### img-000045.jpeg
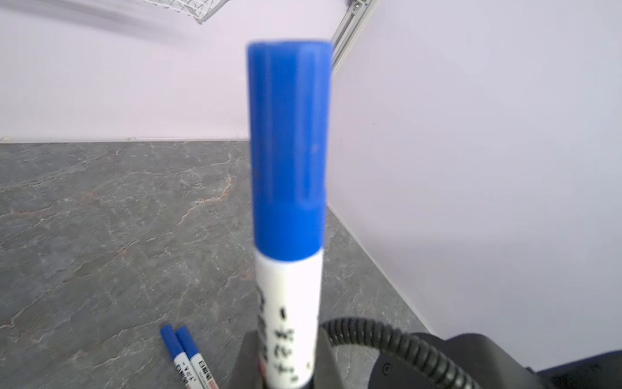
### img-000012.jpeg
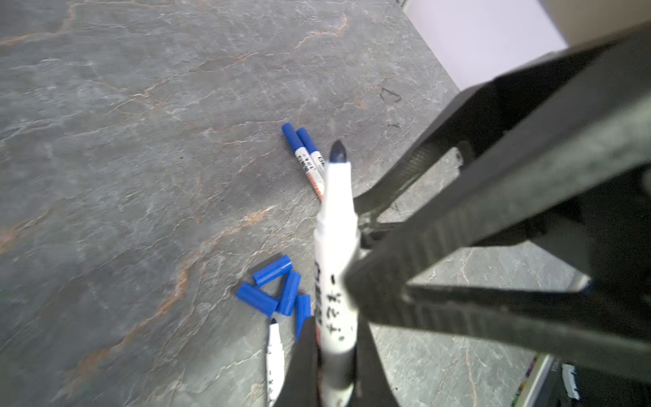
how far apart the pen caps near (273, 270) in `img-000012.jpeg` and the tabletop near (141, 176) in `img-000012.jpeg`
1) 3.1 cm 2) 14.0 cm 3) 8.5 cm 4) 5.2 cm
2) 14.0 cm
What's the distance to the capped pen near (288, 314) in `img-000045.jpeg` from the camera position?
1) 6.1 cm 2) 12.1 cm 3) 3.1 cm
1) 6.1 cm
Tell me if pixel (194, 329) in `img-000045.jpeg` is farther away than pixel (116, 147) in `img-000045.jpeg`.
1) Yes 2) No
2) No
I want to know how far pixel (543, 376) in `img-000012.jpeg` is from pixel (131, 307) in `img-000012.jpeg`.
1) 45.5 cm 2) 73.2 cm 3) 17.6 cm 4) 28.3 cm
1) 45.5 cm
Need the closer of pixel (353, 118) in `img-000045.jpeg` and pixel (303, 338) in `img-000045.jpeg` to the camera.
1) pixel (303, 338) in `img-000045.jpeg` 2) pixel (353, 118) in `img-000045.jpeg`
1) pixel (303, 338) in `img-000045.jpeg`
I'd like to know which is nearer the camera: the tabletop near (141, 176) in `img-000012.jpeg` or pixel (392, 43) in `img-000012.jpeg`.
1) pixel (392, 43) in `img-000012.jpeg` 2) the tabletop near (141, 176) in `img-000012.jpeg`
2) the tabletop near (141, 176) in `img-000012.jpeg`
